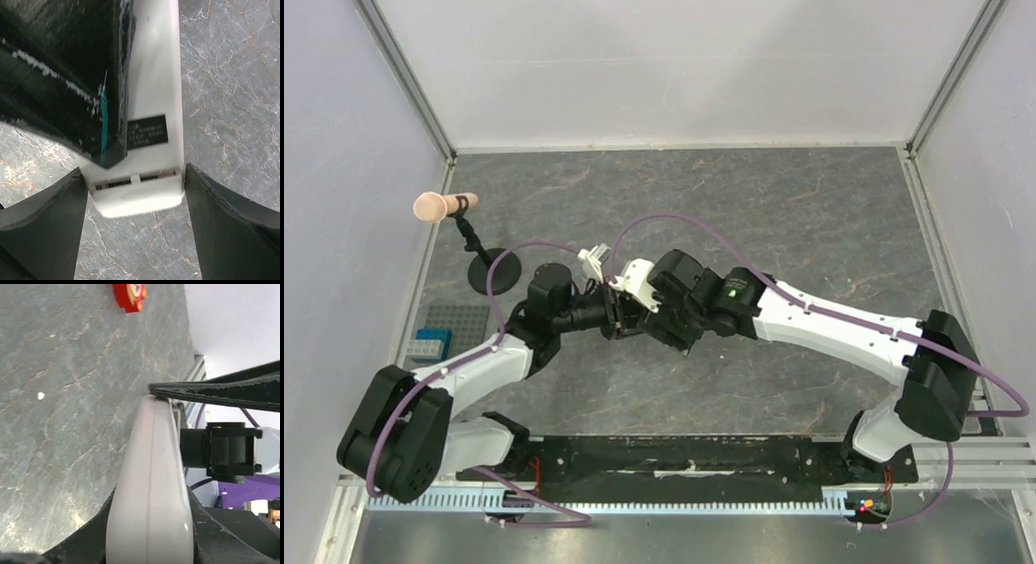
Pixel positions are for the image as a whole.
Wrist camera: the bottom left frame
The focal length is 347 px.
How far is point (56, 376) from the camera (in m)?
0.306
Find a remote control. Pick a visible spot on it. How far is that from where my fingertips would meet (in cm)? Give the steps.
Where the fingertips would meet: at (153, 490), depth ≈ 14.9 cm
Remote control: at (150, 517), depth ≈ 7.5 cm
Ahead = object depth - fingertip depth = 7.5 - 14.9 = -7.4 cm
Right of the fingertips ≈ 0.0 cm
Down from the fingertips ≈ -0.4 cm
Total distance = sqrt(ahead^2 + right^2 + down^2) = sqrt((-7.4)^2 + 0.0^2 + (-0.4)^2) = 7.4 cm
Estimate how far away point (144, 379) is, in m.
0.485
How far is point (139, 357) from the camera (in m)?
0.468
